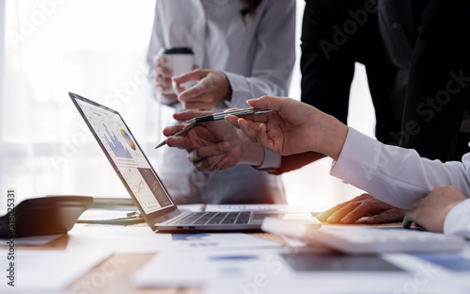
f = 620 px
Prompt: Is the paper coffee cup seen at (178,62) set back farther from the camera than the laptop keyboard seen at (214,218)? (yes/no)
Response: yes

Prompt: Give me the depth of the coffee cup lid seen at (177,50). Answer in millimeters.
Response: Depth: 1296 mm.

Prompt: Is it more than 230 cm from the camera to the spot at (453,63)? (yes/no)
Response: no

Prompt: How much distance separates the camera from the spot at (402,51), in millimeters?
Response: The camera is 1278 mm from the spot at (402,51).

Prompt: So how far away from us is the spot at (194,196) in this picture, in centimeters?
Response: Estimated at 141.6 cm.

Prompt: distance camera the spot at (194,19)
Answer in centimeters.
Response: That's 151.2 cm.

